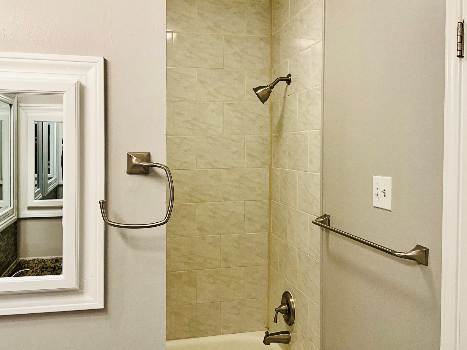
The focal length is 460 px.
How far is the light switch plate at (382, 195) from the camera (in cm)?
161.9
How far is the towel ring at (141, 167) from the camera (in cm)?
109.4
